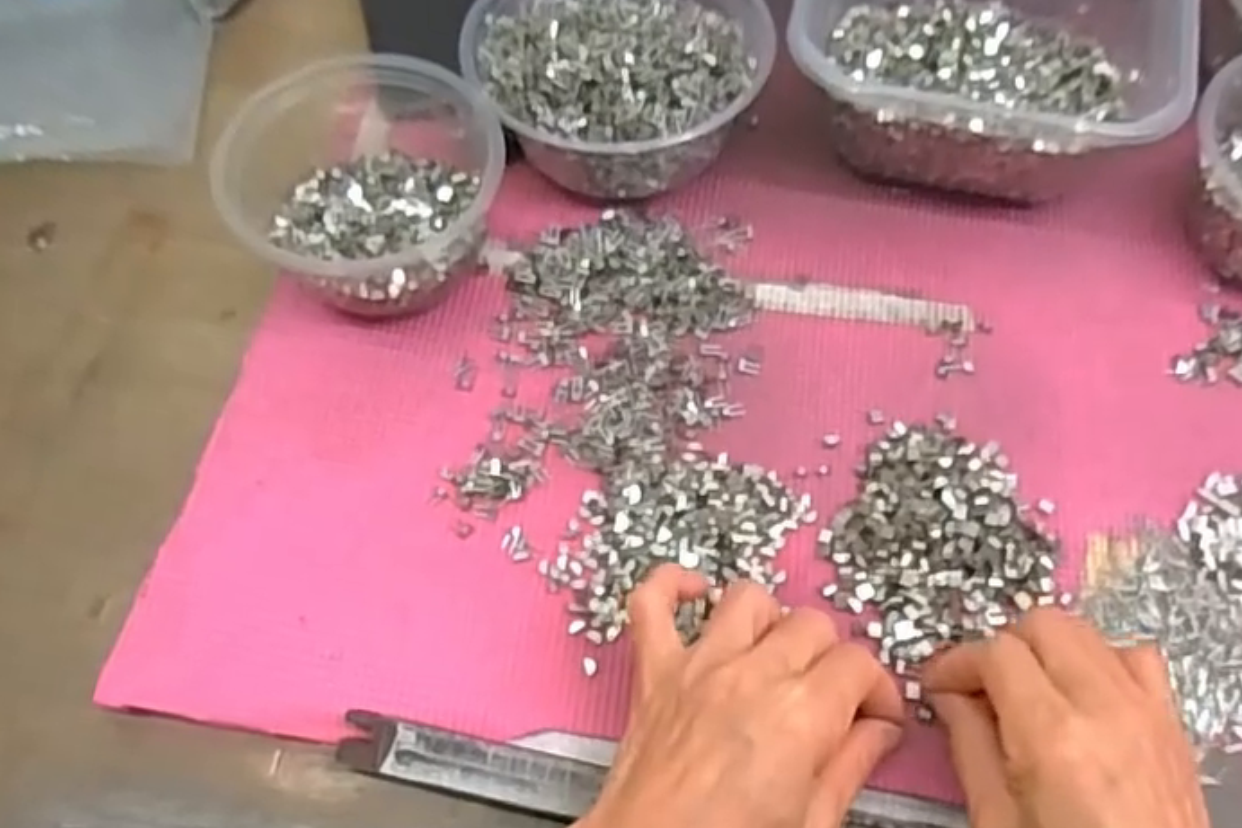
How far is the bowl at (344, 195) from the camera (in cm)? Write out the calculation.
Opposite edges: (210, 173), (504, 173)
Physical size ≈ 13.1 cm
Size in the image = 504 - 210 = 294 px
Focal length ≈ 1020 px
Depth = focal length · physical size / size in the image = 1020 · 13.1 / 294 = 45.4 cm
